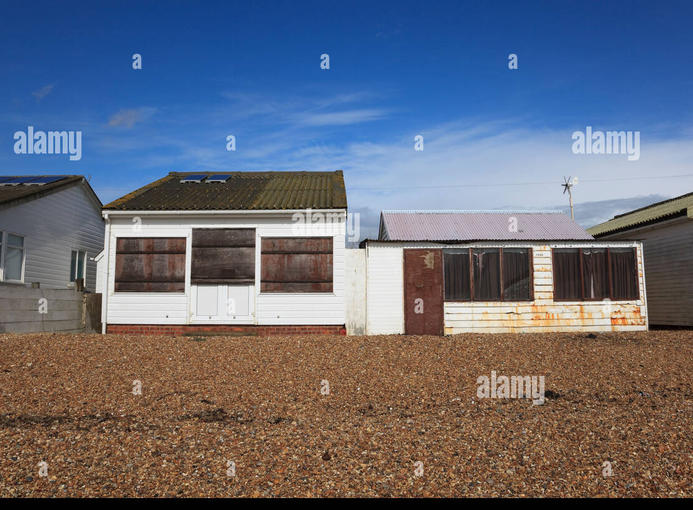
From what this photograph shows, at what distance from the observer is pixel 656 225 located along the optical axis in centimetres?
1755

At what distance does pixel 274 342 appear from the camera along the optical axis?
453 inches

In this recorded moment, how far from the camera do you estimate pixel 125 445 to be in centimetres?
492

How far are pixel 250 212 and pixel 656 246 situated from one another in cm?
1510

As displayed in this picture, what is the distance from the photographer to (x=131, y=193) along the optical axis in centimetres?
1523

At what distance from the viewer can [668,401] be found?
711 cm

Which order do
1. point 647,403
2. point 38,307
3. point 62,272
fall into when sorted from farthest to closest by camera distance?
1. point 62,272
2. point 38,307
3. point 647,403

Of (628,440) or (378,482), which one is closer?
(378,482)

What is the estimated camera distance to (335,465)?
15.0ft

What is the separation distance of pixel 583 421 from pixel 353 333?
800 cm

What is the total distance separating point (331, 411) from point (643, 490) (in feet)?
12.1

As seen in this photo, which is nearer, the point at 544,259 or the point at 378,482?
the point at 378,482

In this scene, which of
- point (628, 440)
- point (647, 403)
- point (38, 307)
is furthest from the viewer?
point (38, 307)

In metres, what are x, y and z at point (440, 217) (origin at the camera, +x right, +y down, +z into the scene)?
(3.51, -1.42, 17.29)

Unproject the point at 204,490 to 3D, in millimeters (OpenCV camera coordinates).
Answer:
(-1254, 2080, 3985)

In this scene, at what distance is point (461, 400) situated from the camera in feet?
23.5

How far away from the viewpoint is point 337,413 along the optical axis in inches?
253

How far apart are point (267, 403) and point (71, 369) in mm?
4265

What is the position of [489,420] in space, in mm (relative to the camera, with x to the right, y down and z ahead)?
(1854, 2146, 6044)

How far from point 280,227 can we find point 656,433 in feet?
33.8

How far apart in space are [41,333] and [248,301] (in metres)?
5.38

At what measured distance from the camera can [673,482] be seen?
14.1 feet

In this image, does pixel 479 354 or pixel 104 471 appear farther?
pixel 479 354
